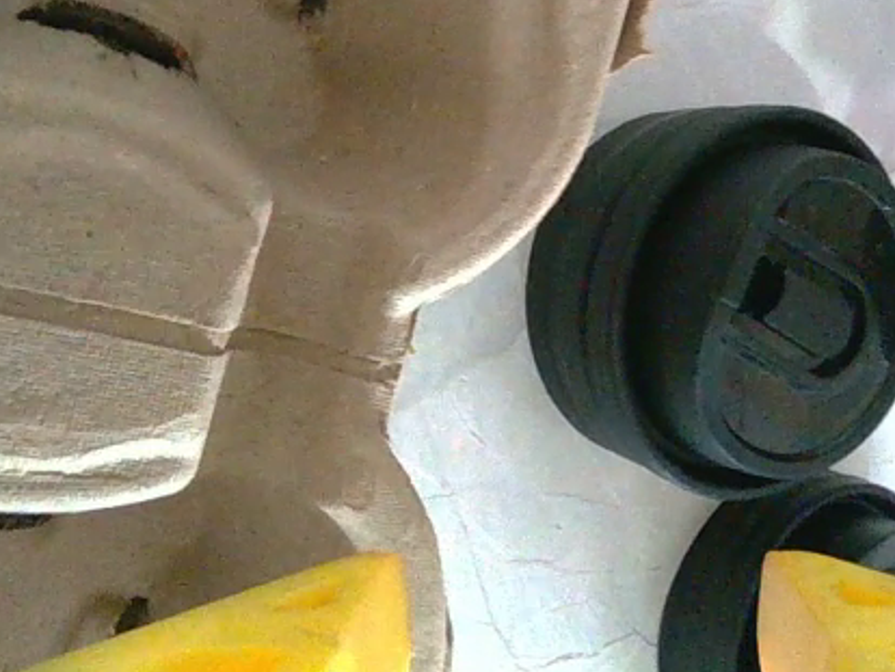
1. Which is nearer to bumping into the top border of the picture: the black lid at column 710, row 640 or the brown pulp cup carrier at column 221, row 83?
The brown pulp cup carrier
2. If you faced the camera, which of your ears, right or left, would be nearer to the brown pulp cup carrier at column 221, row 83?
Right
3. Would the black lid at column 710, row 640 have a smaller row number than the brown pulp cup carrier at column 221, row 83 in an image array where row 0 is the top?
No
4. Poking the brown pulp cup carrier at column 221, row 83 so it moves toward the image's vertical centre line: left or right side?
Left
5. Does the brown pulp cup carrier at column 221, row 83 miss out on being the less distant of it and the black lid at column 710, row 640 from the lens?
No
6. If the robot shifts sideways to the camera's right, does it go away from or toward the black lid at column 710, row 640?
Toward
